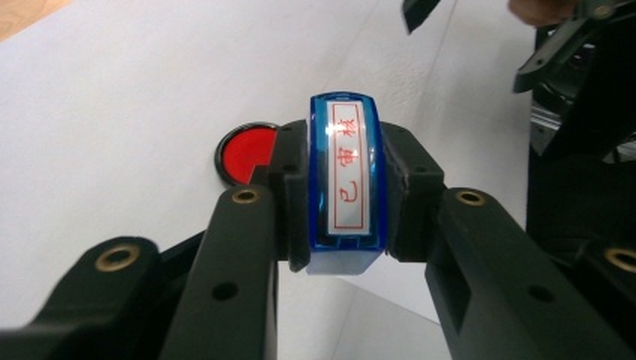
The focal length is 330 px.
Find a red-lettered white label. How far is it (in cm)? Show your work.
Location: (347, 152)
Opposite edges: (329, 169), (368, 168)
Apparent size = sqrt((368 - 329)^2 + (169 - 168)^2) = 39 px
Actual size ≈ 1.2 cm
Distance from the camera = focal length * actual size / apparent size = 330 * 1.2 / 39 = 10.2 cm
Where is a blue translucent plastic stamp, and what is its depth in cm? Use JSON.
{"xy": [347, 192], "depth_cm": 9.5}
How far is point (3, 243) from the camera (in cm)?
21.2
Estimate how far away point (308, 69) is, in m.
0.33
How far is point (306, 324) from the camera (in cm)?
20.2
